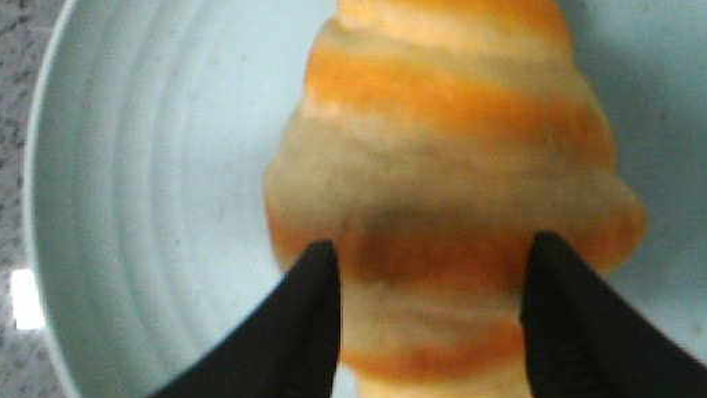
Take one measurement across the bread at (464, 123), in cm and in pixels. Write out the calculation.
Physical span ≈ 7.3 cm
Edge pixels: (266, 202), (582, 77)
Apparent span = √((582 − 266)² + (202 − 77)²) = 340 px
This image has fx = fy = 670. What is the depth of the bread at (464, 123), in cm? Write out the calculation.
Distance = focal length × physical span ÷ apparent span = 670 × 7.3 ÷ 340 = 14.4 cm
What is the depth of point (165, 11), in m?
0.17
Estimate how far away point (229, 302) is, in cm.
17.9
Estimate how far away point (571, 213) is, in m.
0.13
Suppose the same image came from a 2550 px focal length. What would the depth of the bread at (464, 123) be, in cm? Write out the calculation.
Distance = focal length × physical span ÷ apparent span = 2550 × 7.3 ÷ 340 = 54.8 cm
